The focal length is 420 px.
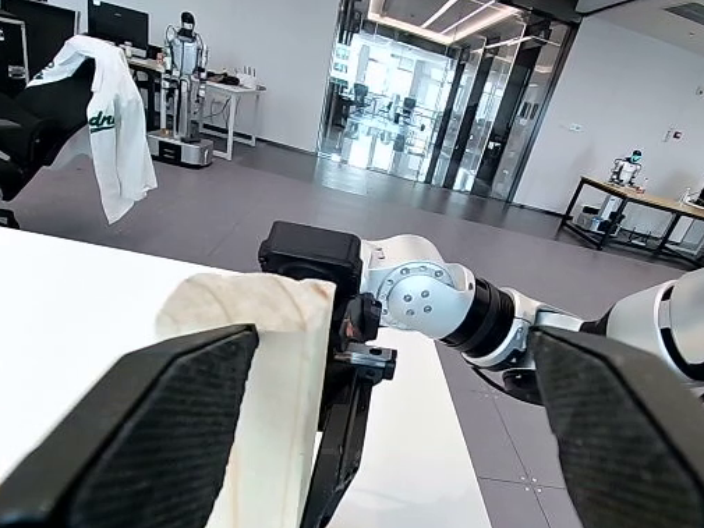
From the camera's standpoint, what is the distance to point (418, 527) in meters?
0.34

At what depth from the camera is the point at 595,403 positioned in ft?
0.22

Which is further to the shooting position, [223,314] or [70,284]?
[70,284]

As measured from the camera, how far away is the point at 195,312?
0.381 ft

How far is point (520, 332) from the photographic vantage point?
303 millimetres

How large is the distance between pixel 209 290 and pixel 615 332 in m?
0.30

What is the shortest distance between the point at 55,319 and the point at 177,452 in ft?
1.77

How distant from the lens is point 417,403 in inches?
19.19

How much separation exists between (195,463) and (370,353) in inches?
5.30

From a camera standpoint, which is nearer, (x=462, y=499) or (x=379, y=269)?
(x=379, y=269)

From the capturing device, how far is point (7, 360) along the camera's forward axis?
0.43m

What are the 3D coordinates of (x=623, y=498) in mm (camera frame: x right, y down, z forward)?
(41, 35, 57)

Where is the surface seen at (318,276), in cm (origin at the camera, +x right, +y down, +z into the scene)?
(-1.5, 0.6, 18.8)

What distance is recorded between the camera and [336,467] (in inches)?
5.92

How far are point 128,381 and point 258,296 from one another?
0.05 metres

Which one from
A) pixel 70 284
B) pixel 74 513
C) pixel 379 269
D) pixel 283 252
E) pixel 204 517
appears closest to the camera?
pixel 74 513

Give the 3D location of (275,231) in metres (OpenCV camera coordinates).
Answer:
(-0.033, -0.014, 0.192)

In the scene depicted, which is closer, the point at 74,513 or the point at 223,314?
the point at 74,513

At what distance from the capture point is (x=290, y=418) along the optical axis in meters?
0.11

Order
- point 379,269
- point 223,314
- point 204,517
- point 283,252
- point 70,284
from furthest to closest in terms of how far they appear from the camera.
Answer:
point 70,284, point 379,269, point 283,252, point 223,314, point 204,517

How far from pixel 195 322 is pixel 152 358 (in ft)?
0.15

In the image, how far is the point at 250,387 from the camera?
0.11 metres

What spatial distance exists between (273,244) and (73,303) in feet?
1.56
